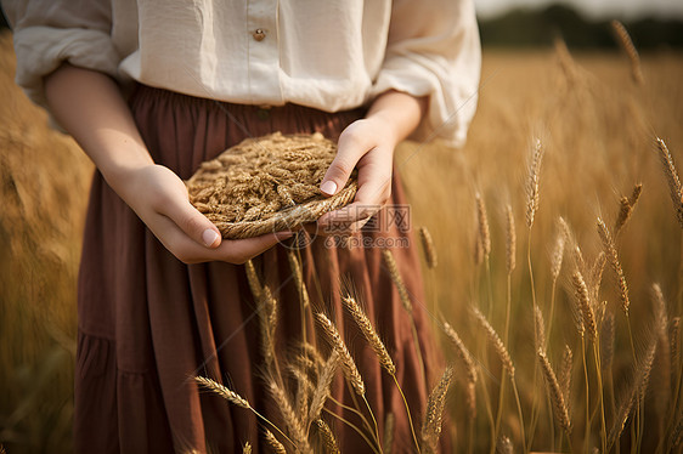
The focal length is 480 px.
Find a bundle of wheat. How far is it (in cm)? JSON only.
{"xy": [267, 185], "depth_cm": 53.2}
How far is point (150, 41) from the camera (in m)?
0.560
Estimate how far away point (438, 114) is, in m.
0.696
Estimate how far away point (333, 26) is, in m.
0.598
